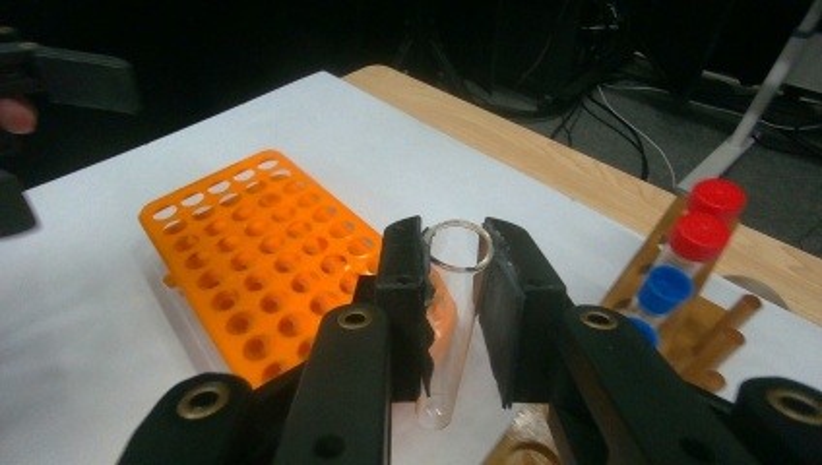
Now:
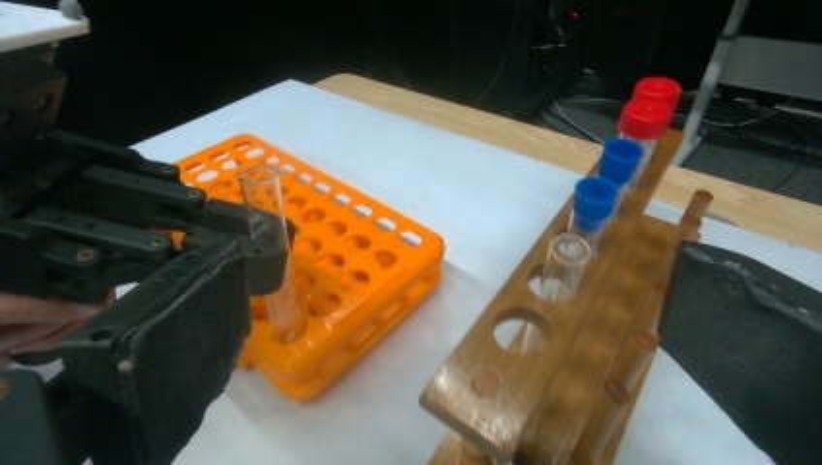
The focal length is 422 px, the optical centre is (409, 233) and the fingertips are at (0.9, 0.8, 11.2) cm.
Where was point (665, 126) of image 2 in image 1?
[719, 250]
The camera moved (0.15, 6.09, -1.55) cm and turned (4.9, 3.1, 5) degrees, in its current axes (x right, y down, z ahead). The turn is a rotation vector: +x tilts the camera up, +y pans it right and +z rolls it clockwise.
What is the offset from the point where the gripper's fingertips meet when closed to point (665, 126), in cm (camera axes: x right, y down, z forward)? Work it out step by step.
Match in image 1: (719, 250)
Lens distortion: small
Without the rotation = (719, 250) rotated by (-4.9, -3.1, -5) degrees = (688, 260)
Disparity in y = 260 - 126 = 134 px
Pixels from centre = 260 - 233 = 27 px
Depth = (focal length × move down - pixels from centre × move ahead) / disparity = (422 × 6.09 - 27 × (-1.55)) / 134 = (2569.98 - (-41.85)) / 134 = 2611.83 / 134 = 19.5 cm
Right of the camera ≈ 12.0 cm
Down from the camera ≈ -5.0 cm
Offset = (right, down, depth) - fingertips = (12.0, -5.0, 19.5) - (0.9, 0.8, 11.2) = (11.1, -5.8, 8.3) cm
Between the fingers? no
